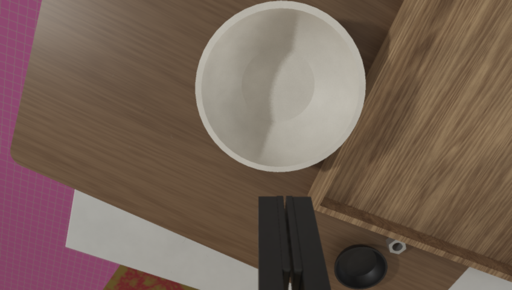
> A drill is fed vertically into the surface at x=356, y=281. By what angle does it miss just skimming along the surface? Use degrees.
29
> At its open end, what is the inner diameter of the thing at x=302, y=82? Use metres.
0.115
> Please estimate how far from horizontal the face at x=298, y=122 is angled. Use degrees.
40
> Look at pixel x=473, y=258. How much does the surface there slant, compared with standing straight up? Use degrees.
0
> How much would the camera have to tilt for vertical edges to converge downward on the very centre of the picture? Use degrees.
19
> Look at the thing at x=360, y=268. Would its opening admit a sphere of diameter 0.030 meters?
Yep.
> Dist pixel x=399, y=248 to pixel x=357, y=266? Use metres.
0.047
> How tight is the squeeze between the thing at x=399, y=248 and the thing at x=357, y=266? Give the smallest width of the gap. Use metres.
0.008
